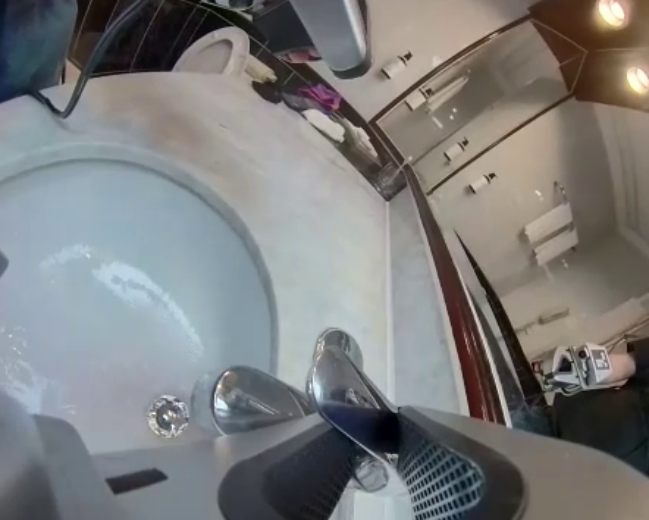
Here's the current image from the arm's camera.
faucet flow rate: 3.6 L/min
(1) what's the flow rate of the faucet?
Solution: The faucet's flow rate is 3.6 L/min.
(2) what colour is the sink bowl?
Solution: The sink bowl is white.
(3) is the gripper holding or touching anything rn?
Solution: The gripper's fingers are around the chrome faucet handle, and they look to be in contact with it.
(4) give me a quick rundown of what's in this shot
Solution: It's a bathroom vanity seen from a tilted wrist camera, with a round white sink and a chrome faucet near the gripper fingers. A mirror on the right reflects towels on a rack, ceiling lights and part of someone with a handheld device. Assorted small items sit along the back of the counter.
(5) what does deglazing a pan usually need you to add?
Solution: A liquid like wine or stock
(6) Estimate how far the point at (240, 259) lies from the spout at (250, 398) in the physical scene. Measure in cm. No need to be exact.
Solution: 17cm.
